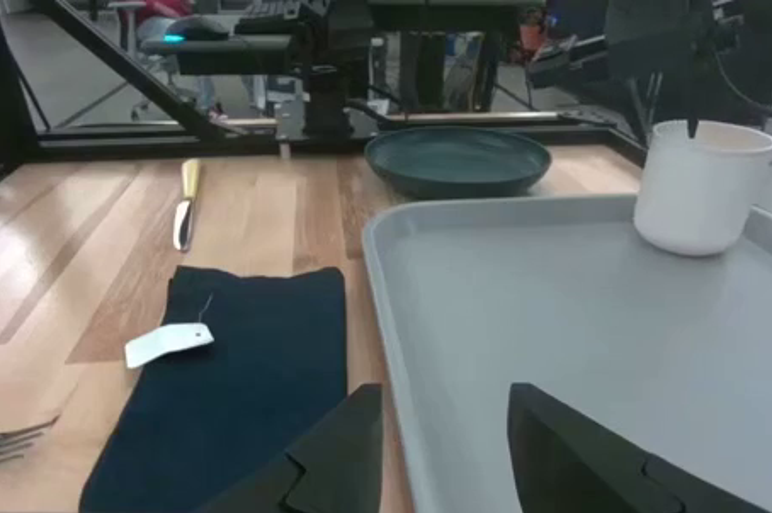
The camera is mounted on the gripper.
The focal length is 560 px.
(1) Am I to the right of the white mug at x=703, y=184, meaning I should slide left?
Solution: No
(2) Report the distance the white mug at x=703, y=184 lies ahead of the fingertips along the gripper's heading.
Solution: Around 32.1 cm
